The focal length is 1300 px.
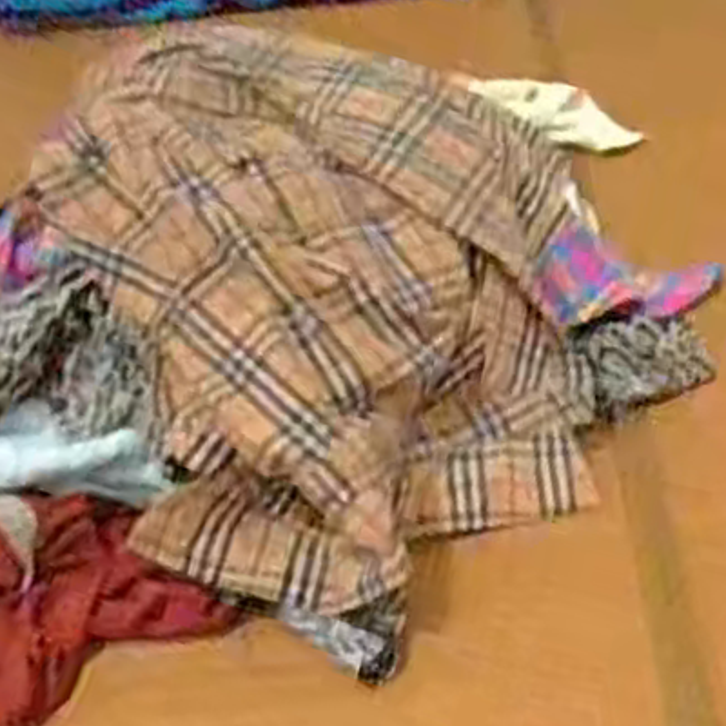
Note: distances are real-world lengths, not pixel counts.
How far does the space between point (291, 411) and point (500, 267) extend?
0.20m

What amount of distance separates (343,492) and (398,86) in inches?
13.42

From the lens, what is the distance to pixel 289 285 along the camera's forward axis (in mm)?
750

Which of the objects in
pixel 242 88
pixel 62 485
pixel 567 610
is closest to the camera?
pixel 567 610

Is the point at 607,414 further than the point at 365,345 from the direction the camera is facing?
Yes

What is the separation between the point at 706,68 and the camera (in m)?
1.61

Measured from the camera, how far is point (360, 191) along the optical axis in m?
0.84

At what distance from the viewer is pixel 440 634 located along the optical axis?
2.320 ft

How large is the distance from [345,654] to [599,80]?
43.30 inches

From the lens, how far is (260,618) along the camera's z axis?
0.73 meters

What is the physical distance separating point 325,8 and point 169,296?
100.8 centimetres

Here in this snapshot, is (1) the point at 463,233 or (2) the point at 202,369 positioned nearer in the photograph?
(2) the point at 202,369

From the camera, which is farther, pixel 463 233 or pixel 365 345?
pixel 463 233

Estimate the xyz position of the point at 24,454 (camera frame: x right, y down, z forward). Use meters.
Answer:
(-0.205, 0.056, 0.807)

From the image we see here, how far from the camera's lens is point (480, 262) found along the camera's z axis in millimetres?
834

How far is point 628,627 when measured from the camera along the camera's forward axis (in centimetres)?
69.8

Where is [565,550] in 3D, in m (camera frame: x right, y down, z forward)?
(0.119, 0.110, 0.751)

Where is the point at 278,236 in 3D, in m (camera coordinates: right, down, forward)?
(-0.050, -0.076, 0.790)

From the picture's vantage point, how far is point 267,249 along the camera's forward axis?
29.80 inches

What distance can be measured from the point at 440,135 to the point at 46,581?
1.256 feet

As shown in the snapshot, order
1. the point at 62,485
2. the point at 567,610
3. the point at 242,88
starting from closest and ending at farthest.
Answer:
the point at 567,610, the point at 62,485, the point at 242,88

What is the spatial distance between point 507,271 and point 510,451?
11.9 centimetres

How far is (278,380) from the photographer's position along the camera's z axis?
2.378ft
